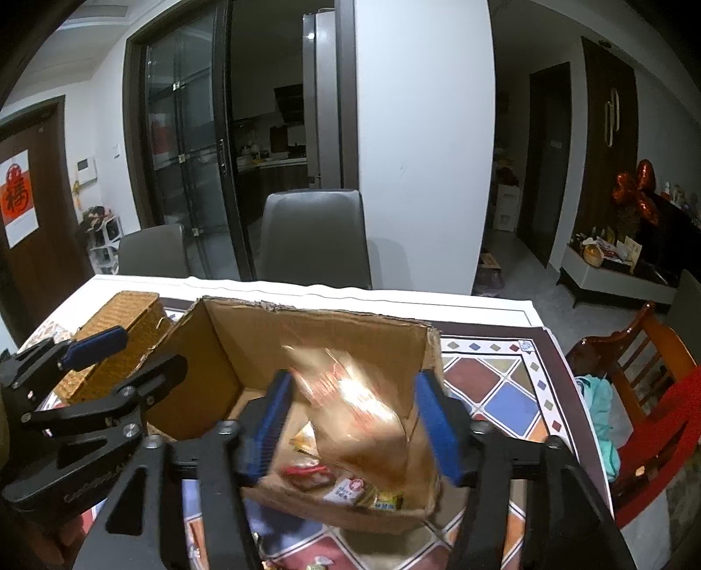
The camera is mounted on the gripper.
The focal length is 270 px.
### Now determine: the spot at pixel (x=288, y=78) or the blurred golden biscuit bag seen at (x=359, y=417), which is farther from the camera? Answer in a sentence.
Between the spot at pixel (x=288, y=78) and the blurred golden biscuit bag seen at (x=359, y=417), the object deeper in the scene is the spot at pixel (x=288, y=78).

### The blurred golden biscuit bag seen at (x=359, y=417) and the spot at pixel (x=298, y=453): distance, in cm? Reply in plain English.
Straight-line distance, the blurred golden biscuit bag seen at (x=359, y=417) to the spot at pixel (x=298, y=453): 20.2 centimetres.

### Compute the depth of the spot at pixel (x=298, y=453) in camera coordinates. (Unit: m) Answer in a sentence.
The z-distance from the camera to the spot at pixel (x=298, y=453) is 0.254 metres.

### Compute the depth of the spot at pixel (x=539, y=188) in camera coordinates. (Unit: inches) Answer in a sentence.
In camera coordinates, the spot at pixel (x=539, y=188) has a depth of 89.8 inches.

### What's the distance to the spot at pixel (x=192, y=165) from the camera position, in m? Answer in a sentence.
The spot at pixel (x=192, y=165) lies at roughly 1.280 metres from the camera.

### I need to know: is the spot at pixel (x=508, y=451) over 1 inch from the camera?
yes

